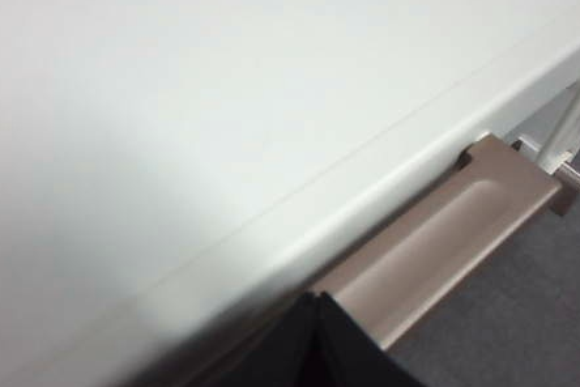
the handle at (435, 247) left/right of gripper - right
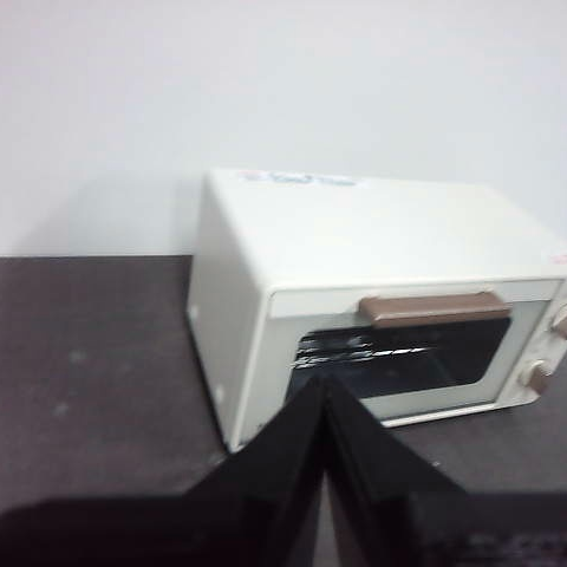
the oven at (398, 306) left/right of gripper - right
